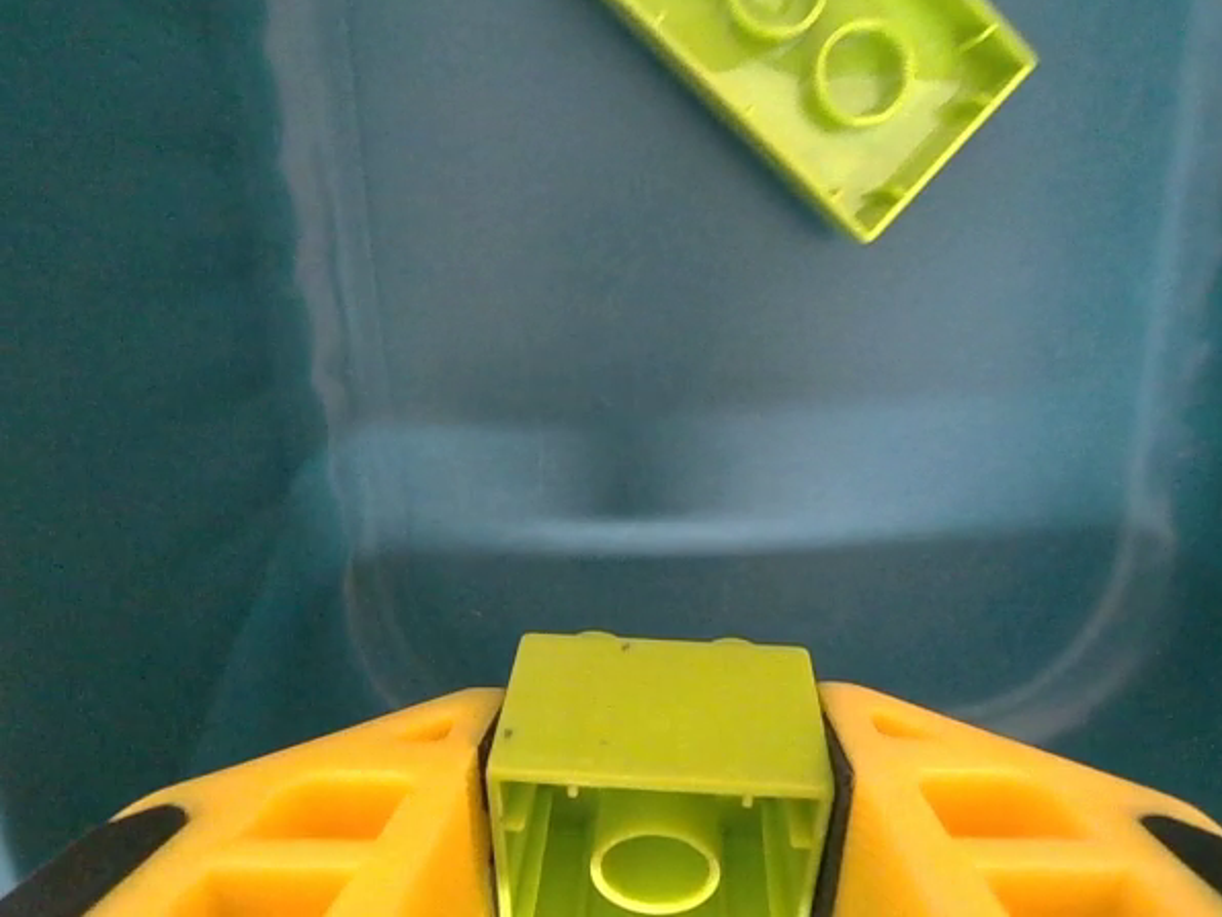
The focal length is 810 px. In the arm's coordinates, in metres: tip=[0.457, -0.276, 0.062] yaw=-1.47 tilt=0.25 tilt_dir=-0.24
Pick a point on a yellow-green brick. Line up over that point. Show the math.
Yellow-green brick: at (653, 723)
Where the gripper would land: (656, 725)
Gap right in the picture ≈ -0.002 m
Gap up in the picture ≈ 0.010 m
Picture right, in the arm's axes = (cos(yaw), sin(yaw)) = (cos(-1.47), sin(-1.47)) = (0.101, -0.995)
Picture up, in the arm's axes = (-sin(yaw), cos(yaw)) = (0.995, 0.101)
Move = gap right × picture right + gap up × picture up = -0.002 × (0.101, -0.995) + 0.010 × (0.995, 0.101) = (0.010, 0.003) m
New position = tip + move = (0.457, -0.276) + (0.010, 0.003) = (0.467, -0.273) m
Length of the move = √(0.010² + 0.003²) = 0.010 m
Lined up before moving (within 0.02 m)? 0.010 < 0.02, so yes
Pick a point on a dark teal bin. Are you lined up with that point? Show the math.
Dark teal bin: at (513, 405)
Where the gripper would land: (656, 725)
Gap right in the picture ≈ -0.019 m
Gap up in the picture ≈ 0.031 m
Picture right, in the arm's axes = (cos(yaw), sin(yaw)) = (cos(-1.47), sin(-1.47)) = (0.101, -0.995)
Picture up, in the arm's axes = (-sin(yaw), cos(yaw)) = (0.995, 0.101)
Move = gap right × picture right + gap up × picture up = -0.019 × (0.101, -0.995) + 0.031 × (0.995, 0.101) = (0.029, 0.022) m
New position = tip + move = (0.457, -0.276) + (0.029, 0.022) = (0.486, -0.254) m
Length of the move = √(0.029² + 0.022²) = 0.036 m
Lined up (within 0.02 m)? 0.036 ≥ 0.02, so no
